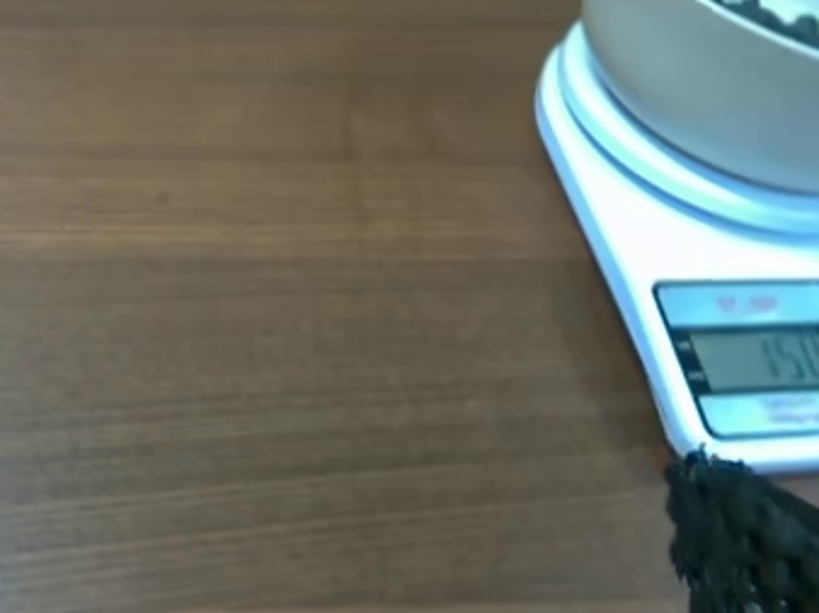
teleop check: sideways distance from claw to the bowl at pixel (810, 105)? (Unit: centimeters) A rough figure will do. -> right: 14
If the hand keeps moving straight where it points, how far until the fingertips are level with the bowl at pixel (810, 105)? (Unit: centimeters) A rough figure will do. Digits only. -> 15
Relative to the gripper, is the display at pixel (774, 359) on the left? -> no
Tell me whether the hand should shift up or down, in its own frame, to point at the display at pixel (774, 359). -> down
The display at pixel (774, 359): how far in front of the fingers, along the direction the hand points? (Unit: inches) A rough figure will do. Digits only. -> 5
